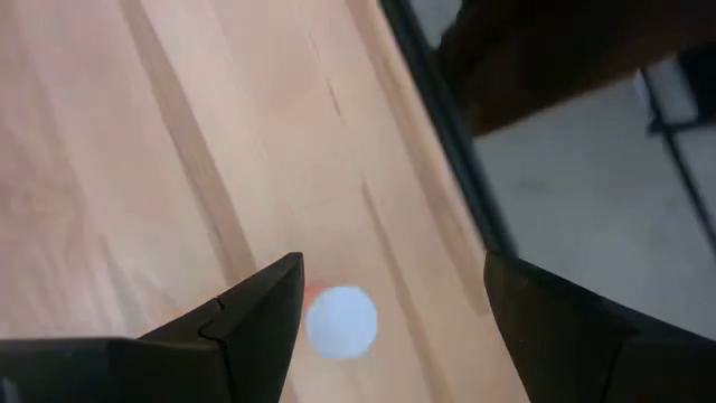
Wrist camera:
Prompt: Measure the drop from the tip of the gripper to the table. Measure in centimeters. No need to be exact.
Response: 9 centimetres

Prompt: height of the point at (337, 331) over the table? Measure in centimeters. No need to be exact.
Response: 6 centimetres

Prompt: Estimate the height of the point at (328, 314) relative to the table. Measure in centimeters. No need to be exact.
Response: 6 centimetres

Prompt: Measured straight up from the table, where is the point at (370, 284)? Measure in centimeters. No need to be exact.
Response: 0 centimetres

